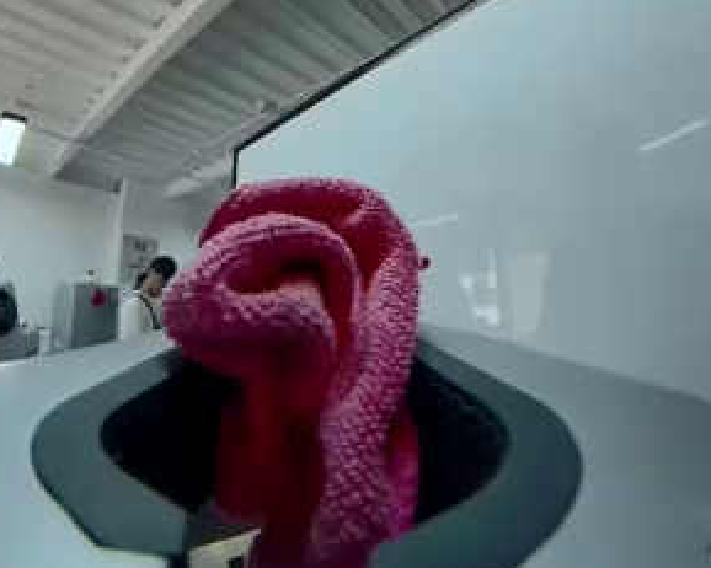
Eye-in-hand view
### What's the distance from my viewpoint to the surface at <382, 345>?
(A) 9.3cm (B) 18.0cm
A

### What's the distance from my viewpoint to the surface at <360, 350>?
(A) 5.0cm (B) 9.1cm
B

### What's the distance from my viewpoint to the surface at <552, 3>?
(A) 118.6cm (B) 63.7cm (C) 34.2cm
C

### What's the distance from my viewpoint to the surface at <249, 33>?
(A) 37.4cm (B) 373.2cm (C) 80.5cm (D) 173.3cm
D

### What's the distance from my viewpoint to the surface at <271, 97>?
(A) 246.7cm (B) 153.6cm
A

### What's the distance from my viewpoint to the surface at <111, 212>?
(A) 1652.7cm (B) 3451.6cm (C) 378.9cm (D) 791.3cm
C

